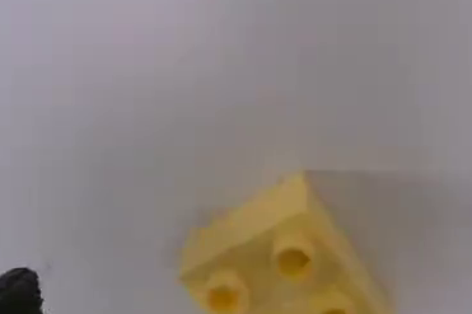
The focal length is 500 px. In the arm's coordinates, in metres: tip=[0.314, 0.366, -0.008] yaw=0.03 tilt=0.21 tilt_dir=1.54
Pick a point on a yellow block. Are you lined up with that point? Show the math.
Yellow block: pixel (295, 293)
Where the gripper would land: (280, 281)
Error right in the picture: about 0.003 m
Error up in the picture: about -0.003 m
Picture right, in the arm's axes = (cos(yaw), sin(yaw)) = (cos(0.03), sin(0.03)) = (1.000, 0.030)
Picture up, in the arm's axes = (-sin(yaw), cos(yaw)) = (-0.030, 1.000)
Move = error right * picture right + error up * picture up = 0.003 * (1.000, 0.030) + (-0.003) * (-0.030, 1.000) = (0.003, -0.003) m
Goal = tip + move = (0.314, 0.366) + (0.003, -0.003) = (0.317, 0.363) m
Distance to move = sqrt(0.003^2 + (-0.003)^2) = 0.004 m
Lined up (within 0.02 m)? 0.004 < 0.02, so yes
